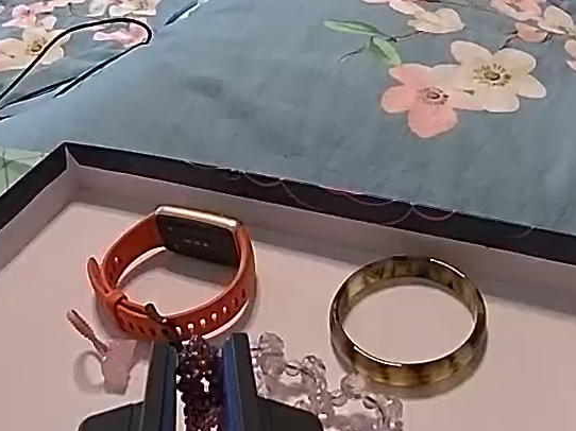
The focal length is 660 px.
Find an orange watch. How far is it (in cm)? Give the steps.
Location: (191, 234)
Opposite edges: (113, 322), (246, 230)
Span in pixels = sqrt((246 - 113)^2 + (322 - 230)^2) = 162 px
Actual span: about 6.7 cm
Distance from the camera = focal length * actual span / span in pixels = 660 * 6.7 / 162 = 27.3 cm
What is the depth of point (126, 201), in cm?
34.1
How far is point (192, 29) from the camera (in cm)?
61.7
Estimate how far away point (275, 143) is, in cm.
49.1
